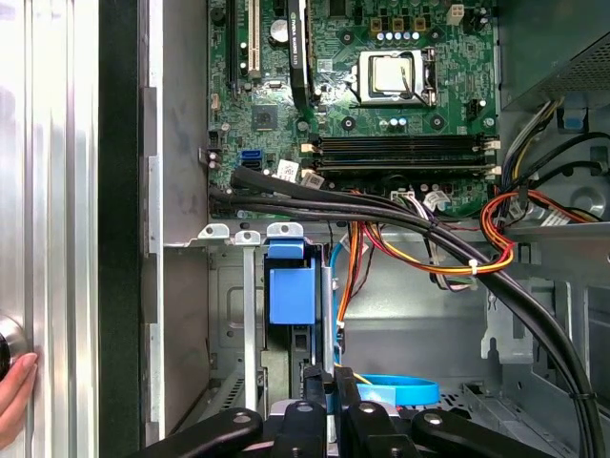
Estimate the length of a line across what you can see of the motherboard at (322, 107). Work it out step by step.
Actual span ~ 24.4 cm
Edges: (208, 107), (496, 107)
Span in the image = 496 - 208 = 288 px
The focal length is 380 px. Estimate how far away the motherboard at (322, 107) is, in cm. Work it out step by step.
Depth = focal length * actual span / span in the image = 380 * 24.4 / 288 = 32.2 cm
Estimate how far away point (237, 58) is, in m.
0.320
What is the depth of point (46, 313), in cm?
34.3
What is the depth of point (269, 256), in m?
0.176
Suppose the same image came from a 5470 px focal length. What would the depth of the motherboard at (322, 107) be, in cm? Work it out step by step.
Depth = focal length * actual span / span in the image = 5470 * 24.4 / 288 = 463.4 cm
